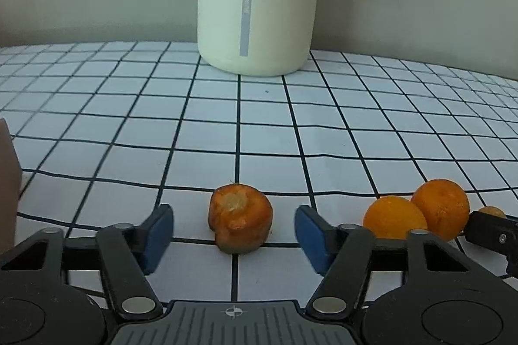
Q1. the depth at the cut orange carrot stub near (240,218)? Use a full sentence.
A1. The cut orange carrot stub near (240,218) is at a depth of 157 millimetres.

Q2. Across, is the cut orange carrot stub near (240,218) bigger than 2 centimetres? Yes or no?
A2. Yes.

